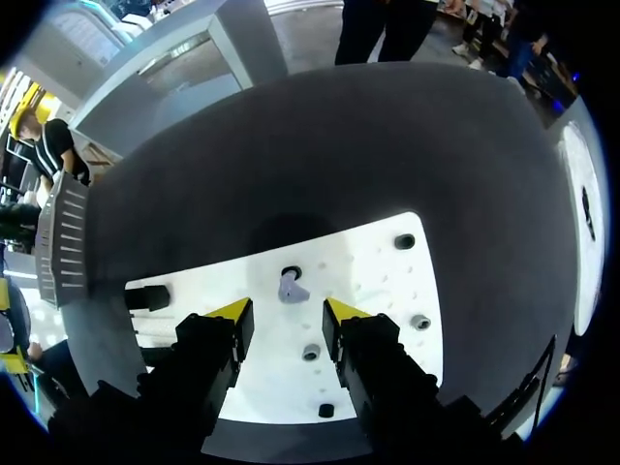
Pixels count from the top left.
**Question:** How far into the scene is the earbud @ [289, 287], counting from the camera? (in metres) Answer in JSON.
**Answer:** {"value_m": 0.127}

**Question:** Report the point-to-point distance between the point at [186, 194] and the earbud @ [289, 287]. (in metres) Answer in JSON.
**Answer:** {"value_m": 0.133}

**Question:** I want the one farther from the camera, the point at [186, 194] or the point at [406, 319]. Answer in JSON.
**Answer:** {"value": "point at [186, 194]"}

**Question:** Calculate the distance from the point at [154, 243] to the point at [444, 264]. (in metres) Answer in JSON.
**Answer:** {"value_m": 0.263}

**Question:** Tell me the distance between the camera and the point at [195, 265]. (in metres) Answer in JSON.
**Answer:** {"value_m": 0.161}

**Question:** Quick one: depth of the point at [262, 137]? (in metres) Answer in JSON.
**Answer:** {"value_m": 0.171}

